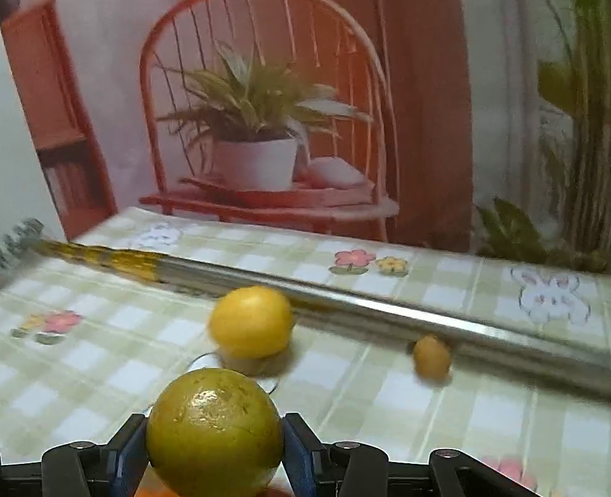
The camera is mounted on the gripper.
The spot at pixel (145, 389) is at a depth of 31.7 cm.
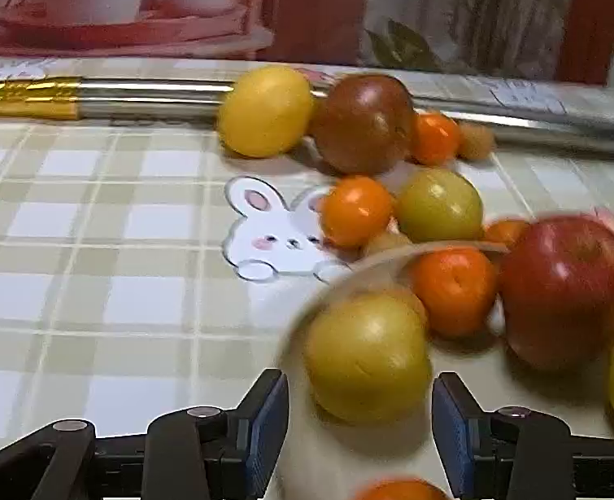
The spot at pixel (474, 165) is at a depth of 39.9 cm.
